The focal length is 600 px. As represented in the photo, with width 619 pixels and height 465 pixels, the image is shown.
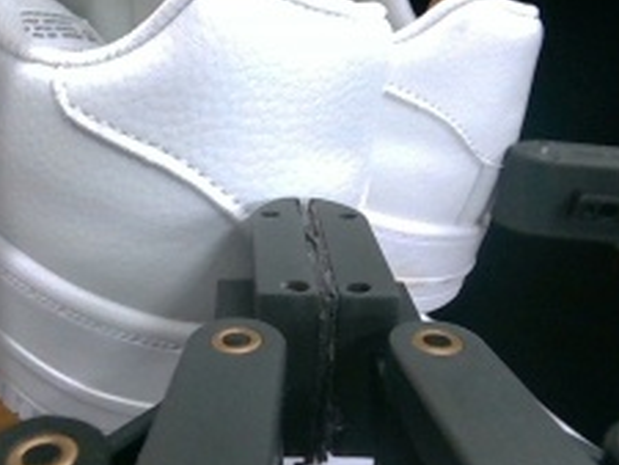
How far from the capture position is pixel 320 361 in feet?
0.287

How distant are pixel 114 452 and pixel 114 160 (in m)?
0.077

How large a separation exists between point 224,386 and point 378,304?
0.096 feet

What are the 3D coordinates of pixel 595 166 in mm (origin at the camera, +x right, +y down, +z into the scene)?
(82, -19, 179)

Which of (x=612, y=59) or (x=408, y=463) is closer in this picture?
(x=408, y=463)

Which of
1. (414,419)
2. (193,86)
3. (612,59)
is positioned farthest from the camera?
(612,59)

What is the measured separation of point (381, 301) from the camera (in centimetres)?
8.8

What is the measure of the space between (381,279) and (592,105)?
48.25 inches

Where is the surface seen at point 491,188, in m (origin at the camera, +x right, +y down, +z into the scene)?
(0.056, -0.014, 0.193)

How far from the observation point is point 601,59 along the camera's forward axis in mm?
1156

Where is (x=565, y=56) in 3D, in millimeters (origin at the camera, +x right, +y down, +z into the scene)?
(484, -334, 1188)

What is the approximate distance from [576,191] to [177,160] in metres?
0.120

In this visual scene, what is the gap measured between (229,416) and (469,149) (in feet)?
0.454

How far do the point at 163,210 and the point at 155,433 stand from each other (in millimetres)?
75

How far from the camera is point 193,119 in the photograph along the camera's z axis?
4.65 inches

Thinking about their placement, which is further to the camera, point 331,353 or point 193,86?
point 193,86

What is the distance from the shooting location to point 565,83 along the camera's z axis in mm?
1195

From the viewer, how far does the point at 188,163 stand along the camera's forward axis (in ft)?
0.405

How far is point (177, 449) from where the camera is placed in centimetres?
5.7

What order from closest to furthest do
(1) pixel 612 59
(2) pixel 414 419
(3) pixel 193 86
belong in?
(2) pixel 414 419 → (3) pixel 193 86 → (1) pixel 612 59

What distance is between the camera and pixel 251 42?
11.4 centimetres

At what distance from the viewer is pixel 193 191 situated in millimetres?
125

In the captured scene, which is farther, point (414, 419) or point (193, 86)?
point (193, 86)
